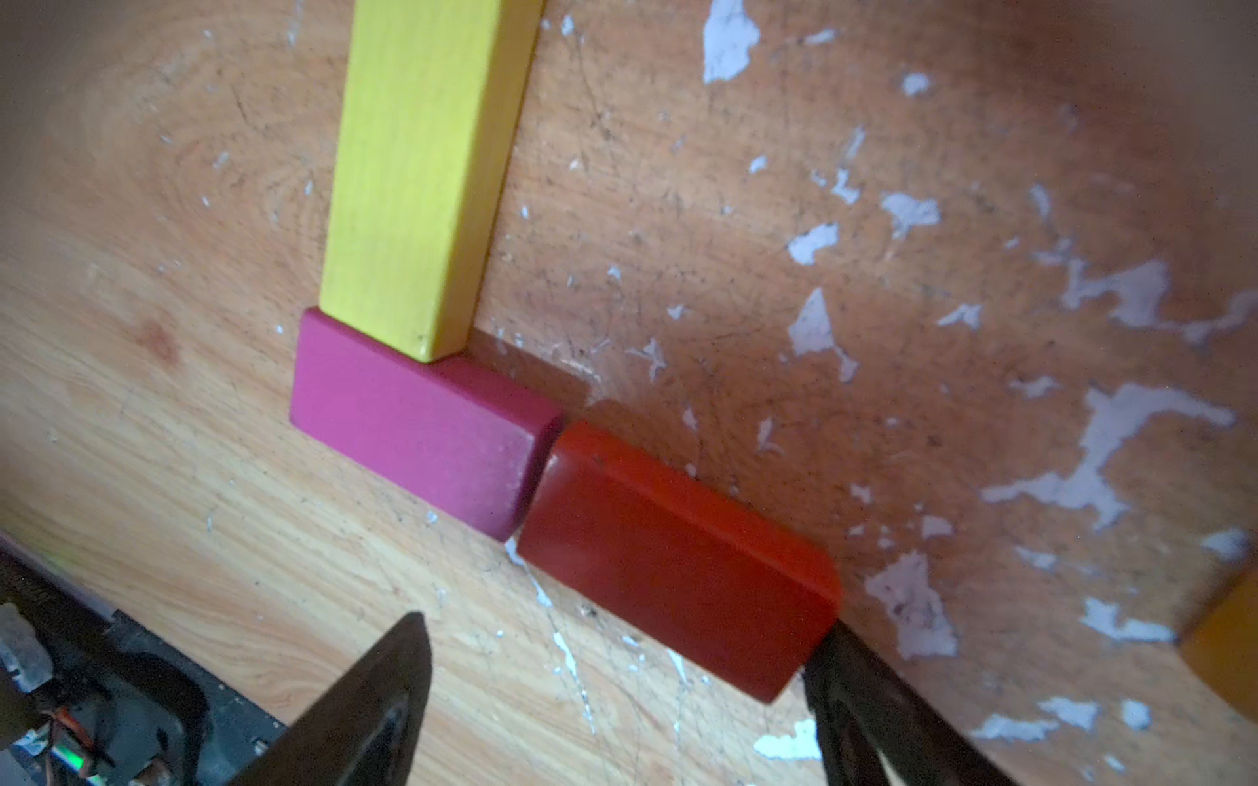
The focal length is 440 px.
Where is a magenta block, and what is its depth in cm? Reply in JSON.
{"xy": [415, 436], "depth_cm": 9.6}
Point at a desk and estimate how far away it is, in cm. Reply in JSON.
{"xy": [204, 544], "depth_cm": 15.0}
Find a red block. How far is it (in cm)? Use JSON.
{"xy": [673, 565], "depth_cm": 8.6}
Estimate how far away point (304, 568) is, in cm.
13.9
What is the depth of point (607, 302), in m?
0.09
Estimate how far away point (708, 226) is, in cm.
8.6
